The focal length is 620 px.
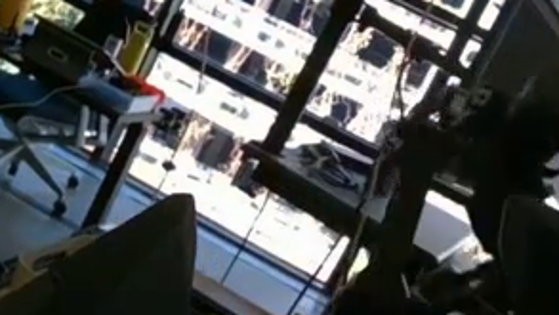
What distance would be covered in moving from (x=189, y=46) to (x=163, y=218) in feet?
11.749

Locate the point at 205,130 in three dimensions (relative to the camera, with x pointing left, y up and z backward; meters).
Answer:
(0.426, 0.158, -3.554)

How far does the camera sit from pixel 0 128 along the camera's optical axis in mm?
3452

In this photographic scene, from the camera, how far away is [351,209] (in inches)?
48.22

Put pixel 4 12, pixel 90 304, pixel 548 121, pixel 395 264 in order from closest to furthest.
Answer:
1. pixel 90 304
2. pixel 548 121
3. pixel 395 264
4. pixel 4 12

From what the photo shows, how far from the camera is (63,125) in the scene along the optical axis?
3.071 metres

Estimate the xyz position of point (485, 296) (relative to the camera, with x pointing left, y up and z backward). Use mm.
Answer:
(-177, -119, -535)

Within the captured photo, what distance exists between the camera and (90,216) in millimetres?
2637

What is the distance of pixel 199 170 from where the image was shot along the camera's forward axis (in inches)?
140.41

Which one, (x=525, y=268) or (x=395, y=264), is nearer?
(x=525, y=268)

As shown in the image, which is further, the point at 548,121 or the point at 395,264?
the point at 395,264

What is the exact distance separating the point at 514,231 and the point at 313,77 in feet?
3.923

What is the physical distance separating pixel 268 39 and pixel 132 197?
3.855 ft

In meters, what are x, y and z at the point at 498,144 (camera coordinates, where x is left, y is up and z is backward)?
(-0.201, 0.013, -0.562)

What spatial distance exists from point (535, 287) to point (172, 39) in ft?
11.926

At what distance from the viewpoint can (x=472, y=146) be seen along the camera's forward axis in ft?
1.932

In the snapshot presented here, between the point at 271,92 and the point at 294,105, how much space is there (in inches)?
87.69

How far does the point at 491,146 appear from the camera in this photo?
0.569 metres

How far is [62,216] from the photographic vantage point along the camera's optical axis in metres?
3.093

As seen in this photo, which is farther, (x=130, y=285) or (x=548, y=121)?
(x=548, y=121)

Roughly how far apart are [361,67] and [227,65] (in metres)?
0.784

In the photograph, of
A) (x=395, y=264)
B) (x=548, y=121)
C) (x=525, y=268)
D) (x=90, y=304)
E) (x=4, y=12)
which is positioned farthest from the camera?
(x=4, y=12)

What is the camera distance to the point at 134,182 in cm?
359.2
